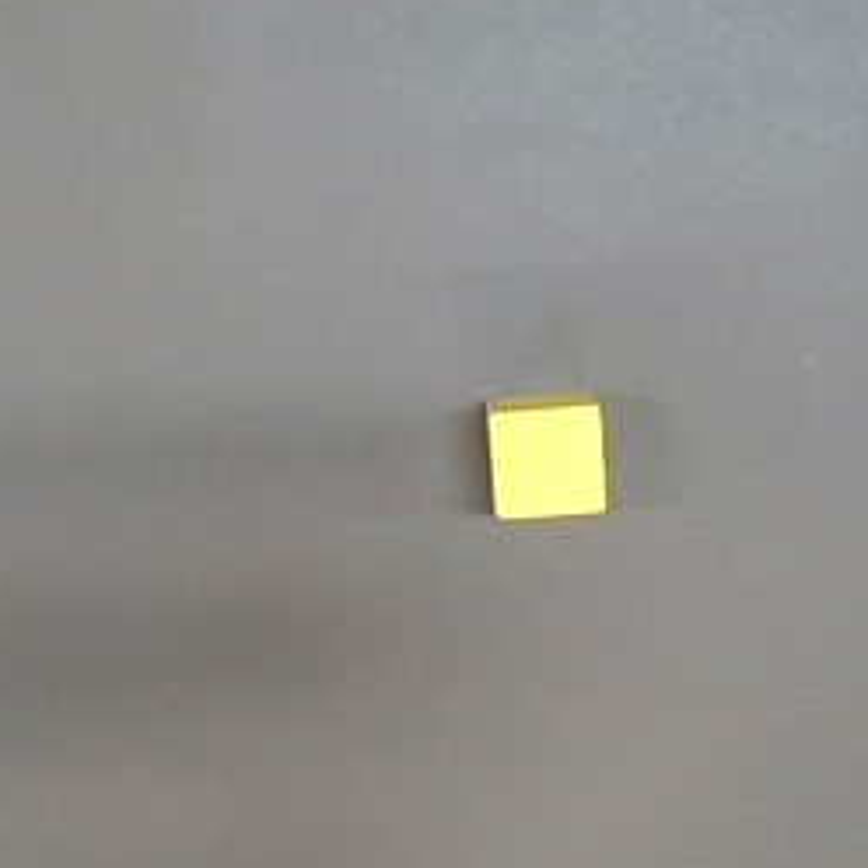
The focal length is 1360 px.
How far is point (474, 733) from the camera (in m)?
0.676
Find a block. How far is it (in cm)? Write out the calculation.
Location: (544, 456)
Endpoints: (547, 393), (547, 519)
Apparent size = 519 - 393 = 126 px
Real size ≈ 5.6 cm
Depth = focal length · real size / apparent size = 1360 · 5.6 / 126 = 60.4 cm
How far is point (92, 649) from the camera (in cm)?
67.3
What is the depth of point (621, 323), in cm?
63.9
